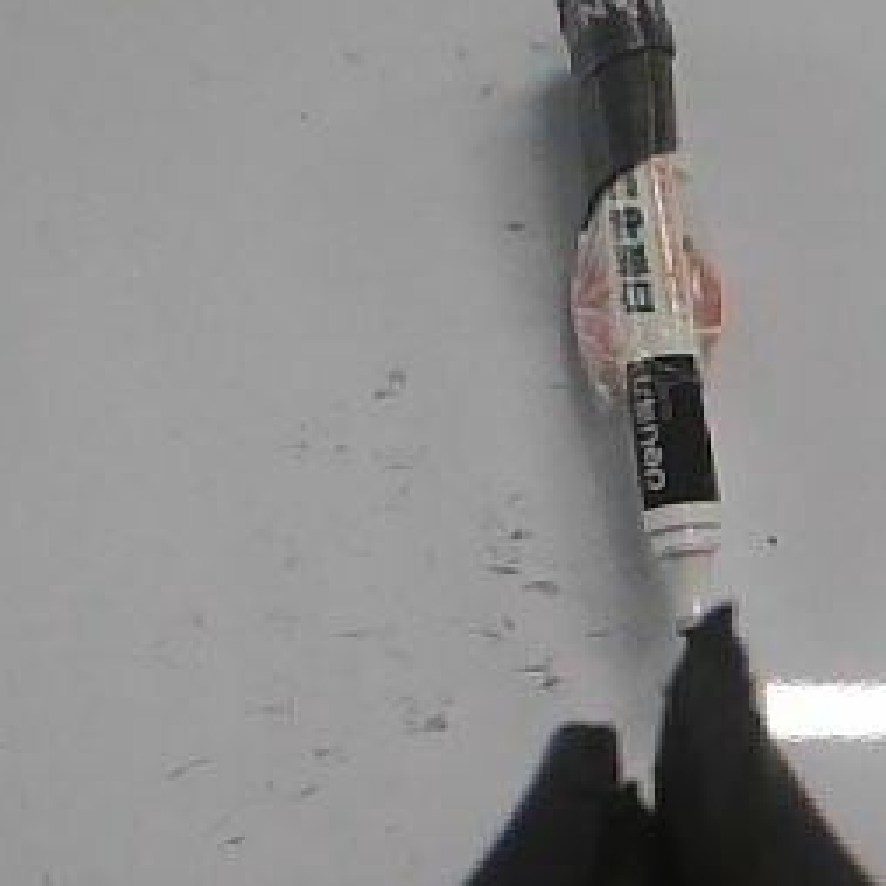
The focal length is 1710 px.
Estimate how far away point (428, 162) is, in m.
0.352
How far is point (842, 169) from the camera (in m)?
0.354
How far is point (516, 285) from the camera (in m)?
0.347
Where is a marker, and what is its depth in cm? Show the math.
Pixel: (646, 288)
Opposite edges: (570, 293), (721, 287)
Apparent span = sqrt((721 - 570)**2 + (293 - 287)**2) = 151 px
Real span ~ 3.0 cm
Depth = focal length * real span / apparent span = 1710 * 3.0 / 151 = 34.0 cm
